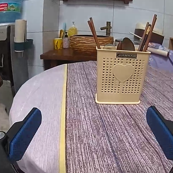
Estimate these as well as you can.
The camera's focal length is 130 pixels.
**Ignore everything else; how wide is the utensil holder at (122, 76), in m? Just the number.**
0.131

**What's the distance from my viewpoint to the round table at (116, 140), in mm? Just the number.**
231

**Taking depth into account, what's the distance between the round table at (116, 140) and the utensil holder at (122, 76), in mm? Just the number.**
164

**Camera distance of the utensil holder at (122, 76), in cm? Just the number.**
33.5

